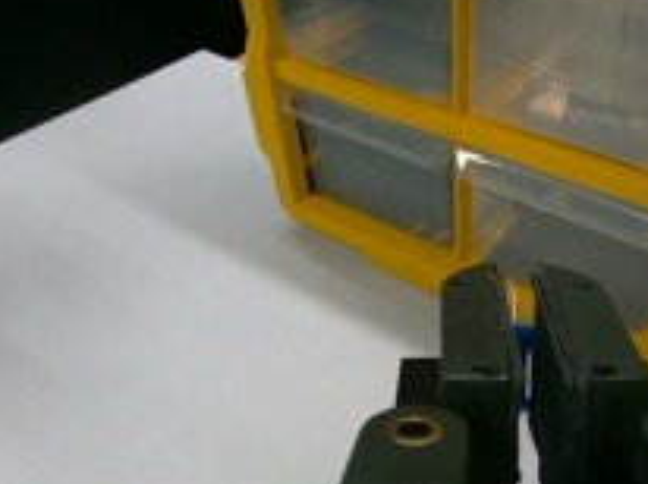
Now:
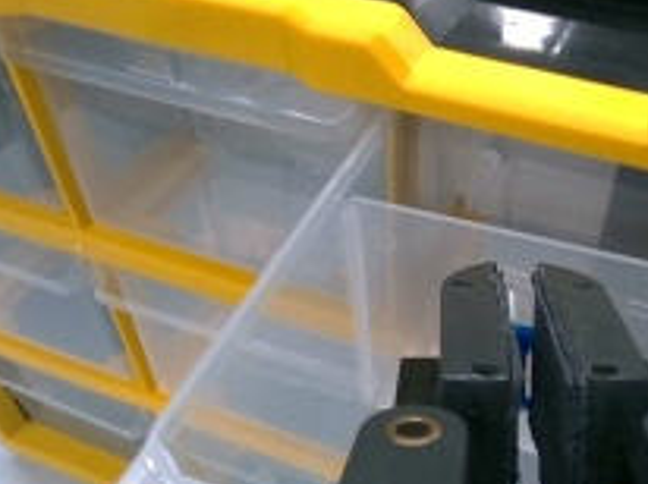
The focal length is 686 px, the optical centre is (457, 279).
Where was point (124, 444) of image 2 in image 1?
[401, 209]
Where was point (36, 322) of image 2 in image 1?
[367, 47]
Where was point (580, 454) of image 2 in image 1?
on the gripper
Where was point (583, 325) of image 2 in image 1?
on the gripper
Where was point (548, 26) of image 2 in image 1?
out of view
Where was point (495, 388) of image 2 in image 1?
on the gripper
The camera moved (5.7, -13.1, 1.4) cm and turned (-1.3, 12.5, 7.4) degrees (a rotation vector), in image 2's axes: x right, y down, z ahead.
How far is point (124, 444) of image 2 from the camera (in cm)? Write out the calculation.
Match in image 1: (401, 209)
Lens distortion: small
Corrected for the turn = (401, 209) rotated by (1.3, -12.5, -7.4) degrees = (235, 208)
Parallax in y = 208 - 444 = -236 px
Pixels from centre = 208 - 279 = -71 px
Depth = (focal length · move down - pixels from centre · move ahead) / parallax = (686 · (-13.1) - (-71) · 1.4) / (-236) = (-8986.6 - (-99.4)) / (-236) = -8887.2 / (-236) = 37.7 cm
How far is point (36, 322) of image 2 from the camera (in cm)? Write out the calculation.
Match in image 1: (367, 47)
Lens distortion: small
Corrected for the turn = (367, 47) rotated by (1.3, -12.5, -7.4) degrees = (174, 40)
Parallax in y = 40 - 322 = -282 px
Pixels from centre = 40 - 279 = -239 px
Depth = (focal length · move down - pixels from centre · move ahead) / parallax = (686 · (-13.1) - (-239) · 1.4) / (-282) = (-8986.6 - (-334.6)) / (-282) = -8652 / (-282) = 30.7 cm
